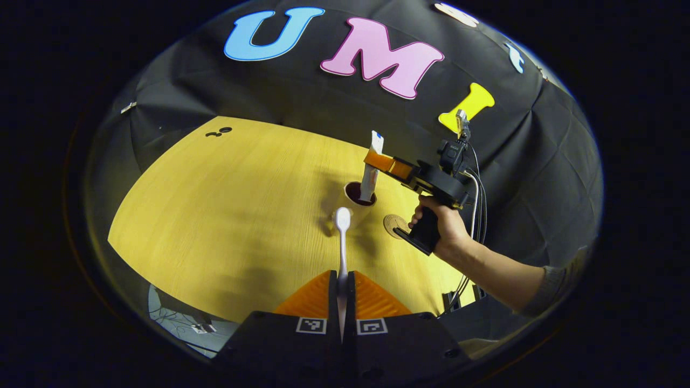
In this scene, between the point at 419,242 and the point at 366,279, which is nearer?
the point at 366,279

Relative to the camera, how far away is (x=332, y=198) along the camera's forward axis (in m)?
0.462

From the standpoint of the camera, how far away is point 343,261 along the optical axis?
5.53 inches

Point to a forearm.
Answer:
[501, 275]

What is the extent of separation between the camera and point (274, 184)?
41.9 centimetres

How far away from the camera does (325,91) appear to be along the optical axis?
1.604 feet

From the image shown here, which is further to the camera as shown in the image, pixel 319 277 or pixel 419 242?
pixel 419 242

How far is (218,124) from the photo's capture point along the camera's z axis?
1.650ft

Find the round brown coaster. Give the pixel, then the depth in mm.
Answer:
(394,223), 482 mm

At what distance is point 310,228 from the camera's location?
0.370 m

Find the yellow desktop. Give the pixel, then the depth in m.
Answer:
(226,215), 0.303 m

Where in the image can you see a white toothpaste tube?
[370, 181]

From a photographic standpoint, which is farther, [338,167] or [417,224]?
[338,167]

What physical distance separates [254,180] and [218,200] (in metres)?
0.116

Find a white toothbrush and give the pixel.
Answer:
(343, 237)

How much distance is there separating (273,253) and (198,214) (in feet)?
0.646

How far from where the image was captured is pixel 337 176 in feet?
1.764

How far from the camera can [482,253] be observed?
17.0 cm

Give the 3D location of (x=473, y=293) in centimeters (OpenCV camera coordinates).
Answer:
(41.0, 34.5, 34.9)

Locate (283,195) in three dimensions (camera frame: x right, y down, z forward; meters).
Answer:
(-0.150, -0.007, 0.405)

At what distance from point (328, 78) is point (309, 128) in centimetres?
25.2

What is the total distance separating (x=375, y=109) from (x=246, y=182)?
0.513m
